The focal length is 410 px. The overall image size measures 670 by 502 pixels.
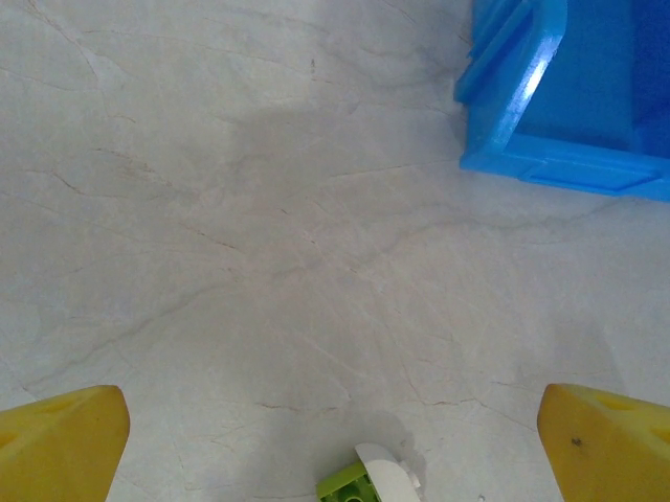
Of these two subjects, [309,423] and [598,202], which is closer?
[309,423]

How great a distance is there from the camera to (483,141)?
0.766 feet

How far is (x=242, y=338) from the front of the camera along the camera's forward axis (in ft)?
0.845

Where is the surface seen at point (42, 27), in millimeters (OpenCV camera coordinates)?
(-193, -152, 275)

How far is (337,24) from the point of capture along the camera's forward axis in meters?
0.297

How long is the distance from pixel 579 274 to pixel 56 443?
0.312 metres

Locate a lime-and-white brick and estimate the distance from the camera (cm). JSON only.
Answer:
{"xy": [367, 481], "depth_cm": 23.2}

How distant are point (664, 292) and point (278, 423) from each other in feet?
0.933

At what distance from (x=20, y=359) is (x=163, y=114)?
176mm

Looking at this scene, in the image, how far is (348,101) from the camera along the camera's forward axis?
0.948ft

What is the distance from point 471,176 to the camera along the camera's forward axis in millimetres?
290

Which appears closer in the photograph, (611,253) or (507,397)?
(507,397)

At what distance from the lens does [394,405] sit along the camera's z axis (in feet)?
0.855

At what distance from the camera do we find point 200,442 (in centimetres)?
24.6

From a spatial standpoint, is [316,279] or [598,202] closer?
[316,279]

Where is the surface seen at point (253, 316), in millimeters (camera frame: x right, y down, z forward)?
(-48, 40, 260)

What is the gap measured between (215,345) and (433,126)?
21.1 centimetres

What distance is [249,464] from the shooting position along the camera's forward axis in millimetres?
247
